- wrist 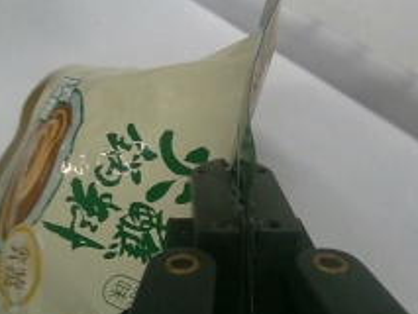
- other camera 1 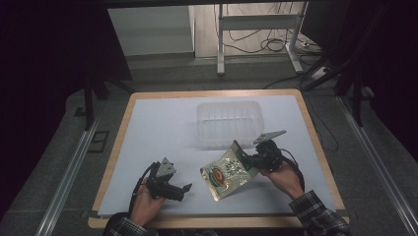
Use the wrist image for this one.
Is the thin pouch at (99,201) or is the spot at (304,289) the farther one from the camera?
The thin pouch at (99,201).
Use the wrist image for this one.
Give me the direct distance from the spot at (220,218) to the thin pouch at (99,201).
Roughly 0.088 m.
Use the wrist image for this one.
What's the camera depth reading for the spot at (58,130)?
Roughly 0.179 m.
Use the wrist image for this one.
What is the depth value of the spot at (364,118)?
Roughly 0.172 m.
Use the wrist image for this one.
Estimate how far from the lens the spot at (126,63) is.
Roughly 0.213 m.
